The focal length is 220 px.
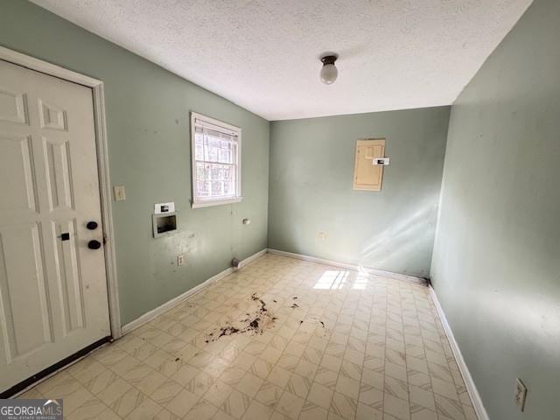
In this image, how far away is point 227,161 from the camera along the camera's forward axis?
121 inches

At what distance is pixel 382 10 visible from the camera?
1.30 metres

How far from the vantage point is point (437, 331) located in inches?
84.4

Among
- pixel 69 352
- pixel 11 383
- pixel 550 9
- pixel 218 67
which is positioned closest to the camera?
pixel 550 9

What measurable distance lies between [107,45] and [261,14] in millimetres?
1228

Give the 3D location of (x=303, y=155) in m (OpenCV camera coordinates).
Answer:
(0.39, -0.91, 3.69)

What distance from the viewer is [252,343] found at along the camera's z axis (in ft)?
6.26

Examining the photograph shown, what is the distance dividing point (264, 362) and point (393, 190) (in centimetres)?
270

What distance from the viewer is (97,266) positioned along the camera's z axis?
5.74ft

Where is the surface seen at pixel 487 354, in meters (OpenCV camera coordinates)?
(1.26, 0.88, 1.35)

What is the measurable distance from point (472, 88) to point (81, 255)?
3.59 m

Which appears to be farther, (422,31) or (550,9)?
(422,31)

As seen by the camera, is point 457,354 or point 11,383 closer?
point 11,383

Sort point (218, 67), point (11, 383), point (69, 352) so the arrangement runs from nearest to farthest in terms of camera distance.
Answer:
point (11, 383) < point (69, 352) < point (218, 67)

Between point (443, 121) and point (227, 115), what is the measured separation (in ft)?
9.12

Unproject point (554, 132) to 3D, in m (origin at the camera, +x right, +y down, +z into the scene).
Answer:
(1.20, -0.34, 0.97)

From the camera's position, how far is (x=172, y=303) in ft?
7.80

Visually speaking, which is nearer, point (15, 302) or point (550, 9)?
point (550, 9)

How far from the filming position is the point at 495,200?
4.69 feet

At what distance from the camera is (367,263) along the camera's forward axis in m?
3.45

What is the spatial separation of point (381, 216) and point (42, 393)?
3702mm

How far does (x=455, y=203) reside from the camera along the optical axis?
225 cm

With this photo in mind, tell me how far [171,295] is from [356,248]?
2629 millimetres
